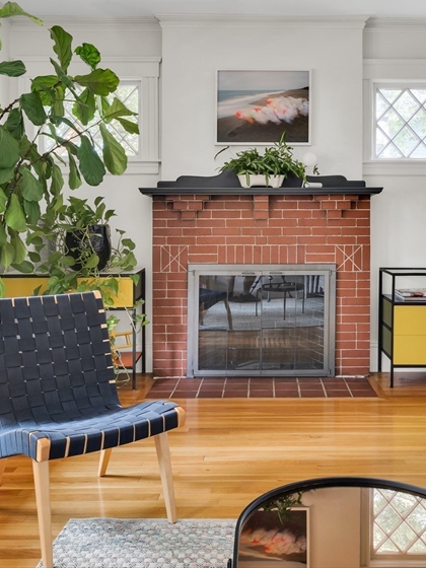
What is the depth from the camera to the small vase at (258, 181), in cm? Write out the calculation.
Opposite edges: (238, 180), (283, 180)
Actual size parallel to the image plane: about 31.2 cm
Apparent size = 283 - 238 = 45 px
Focal length: about 600 px
Distance from the camera = focal length * actual size / apparent size = 600 * 31.2 / 45 = 416.0 cm
